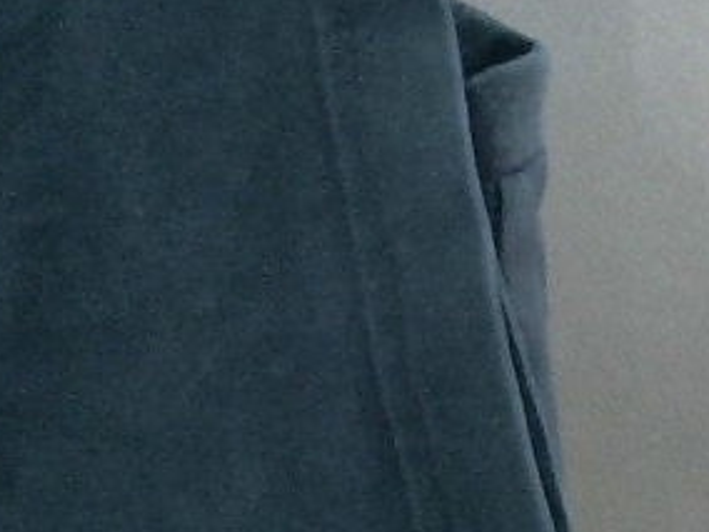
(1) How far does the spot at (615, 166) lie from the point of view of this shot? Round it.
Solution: It's 20 centimeters away.
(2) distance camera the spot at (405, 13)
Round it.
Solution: I'd say 19 centimeters.
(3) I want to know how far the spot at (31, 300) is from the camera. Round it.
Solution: It's 20 centimeters away.
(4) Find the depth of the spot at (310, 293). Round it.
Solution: Approximately 19 centimeters.
